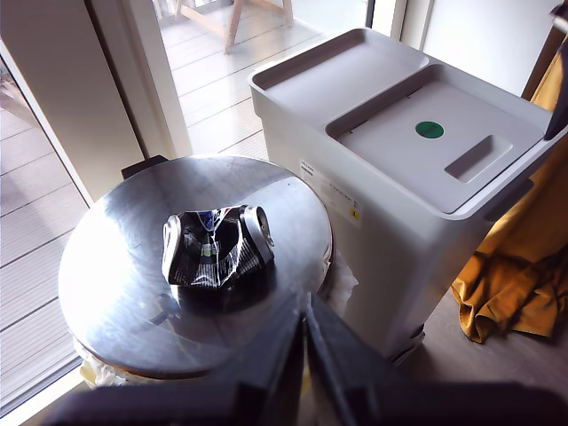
[request] distance from camera to the point at [400, 85]? Round it.
[reply] approx. 22 in
[request] which is nearer, the point at [53, 74] or the point at [506, 278]
[reply] the point at [53, 74]
[request] The point at [319, 388] and the point at [22, 95]: which of them is farther from the lens?
[reply] the point at [22, 95]
[request] Please estimate how far the point at [22, 95] lies from the point at [319, 388]. Round it.
[reply] approx. 22 in
[request] How far is the point at [278, 272] located from the point at [506, 278]? Round it.
[reply] approx. 37 in
[request] Between the point at [53, 74] and the point at [400, 85], how far is it? Round it.
[reply] approx. 18 in
[request] Say the depth of the point at [278, 272]. Round it.
[reply] approx. 16 in
